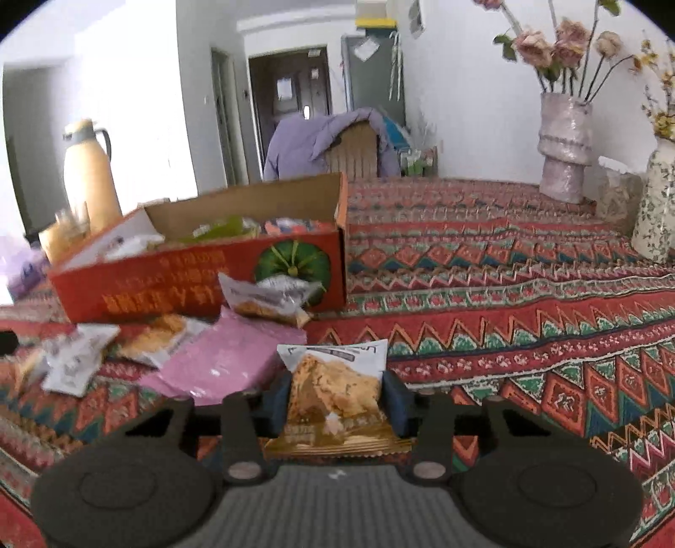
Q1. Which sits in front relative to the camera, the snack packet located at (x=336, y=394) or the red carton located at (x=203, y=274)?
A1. The snack packet.

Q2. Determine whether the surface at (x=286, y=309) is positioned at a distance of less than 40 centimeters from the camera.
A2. Yes.

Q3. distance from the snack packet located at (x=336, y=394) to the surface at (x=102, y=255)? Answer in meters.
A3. 0.376 meters.

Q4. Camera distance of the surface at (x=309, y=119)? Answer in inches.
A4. 44.0 inches.

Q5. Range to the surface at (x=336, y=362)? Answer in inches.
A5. 5.5 inches.

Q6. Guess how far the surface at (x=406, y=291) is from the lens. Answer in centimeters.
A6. 26.6 centimeters.

